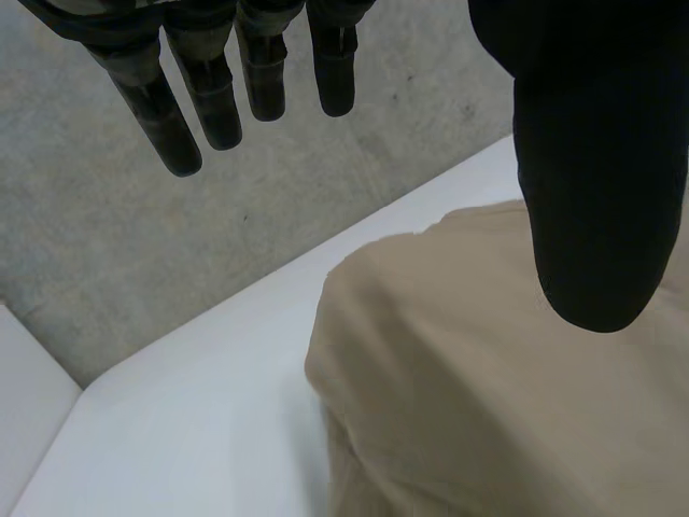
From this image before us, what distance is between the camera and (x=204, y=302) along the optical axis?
27.17 inches

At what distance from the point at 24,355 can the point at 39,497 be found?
23.0 centimetres

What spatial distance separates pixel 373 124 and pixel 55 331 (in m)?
0.592

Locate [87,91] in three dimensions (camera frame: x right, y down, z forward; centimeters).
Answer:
(-35.4, -23.5, 57.5)

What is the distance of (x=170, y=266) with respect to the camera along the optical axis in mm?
662

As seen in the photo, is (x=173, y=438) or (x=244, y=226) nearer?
(x=173, y=438)

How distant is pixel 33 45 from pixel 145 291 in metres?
0.360

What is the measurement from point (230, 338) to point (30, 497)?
0.833 ft

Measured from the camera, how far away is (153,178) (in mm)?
624

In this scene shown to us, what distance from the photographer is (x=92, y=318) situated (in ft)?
2.127

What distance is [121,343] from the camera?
0.669 m

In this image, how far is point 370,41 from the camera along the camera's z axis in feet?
2.163

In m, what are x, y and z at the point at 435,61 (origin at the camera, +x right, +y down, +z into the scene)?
(0.149, -0.331, 0.695)

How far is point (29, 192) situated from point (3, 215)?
4.8cm

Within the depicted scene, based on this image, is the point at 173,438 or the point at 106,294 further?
the point at 106,294

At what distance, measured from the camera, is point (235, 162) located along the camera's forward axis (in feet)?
2.132

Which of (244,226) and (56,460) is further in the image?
(244,226)

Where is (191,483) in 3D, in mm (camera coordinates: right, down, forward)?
(-125, 179, 338)

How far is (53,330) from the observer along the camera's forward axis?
63.7 cm

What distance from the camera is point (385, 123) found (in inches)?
27.50

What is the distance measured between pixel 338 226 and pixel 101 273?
37.5 centimetres
